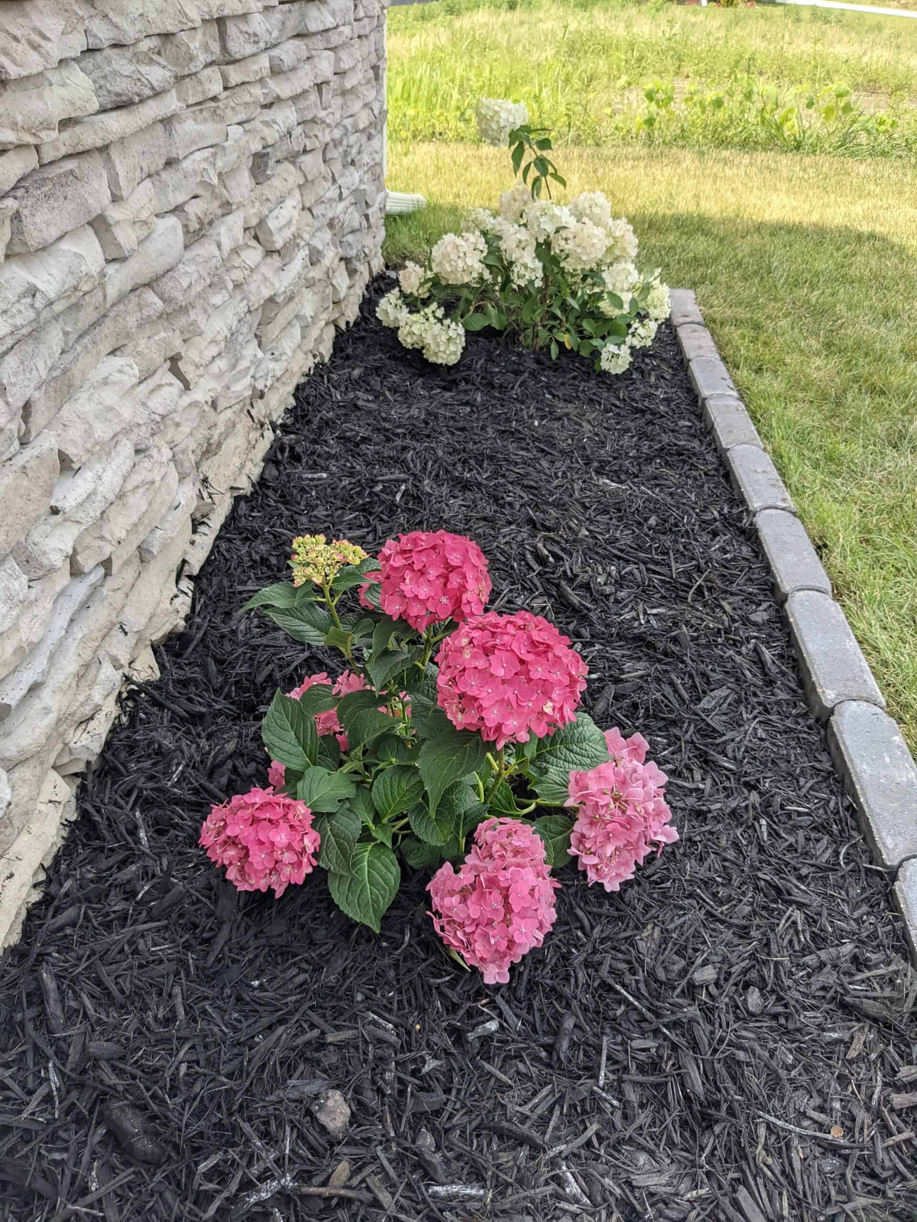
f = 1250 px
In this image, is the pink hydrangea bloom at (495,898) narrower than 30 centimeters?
yes
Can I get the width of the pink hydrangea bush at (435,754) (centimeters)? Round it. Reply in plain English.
From the image, the width of the pink hydrangea bush at (435,754) is estimated at 43 centimeters.
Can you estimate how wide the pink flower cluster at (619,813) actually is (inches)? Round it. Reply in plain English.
The width across the pink flower cluster at (619,813) works out to 4 inches.
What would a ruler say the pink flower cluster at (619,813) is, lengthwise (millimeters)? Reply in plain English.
The estimate for the length of the pink flower cluster at (619,813) is 155 millimeters.
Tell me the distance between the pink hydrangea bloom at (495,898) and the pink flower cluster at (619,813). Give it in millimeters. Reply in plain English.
Measured point to point, the pink hydrangea bloom at (495,898) and the pink flower cluster at (619,813) are 166 millimeters apart.
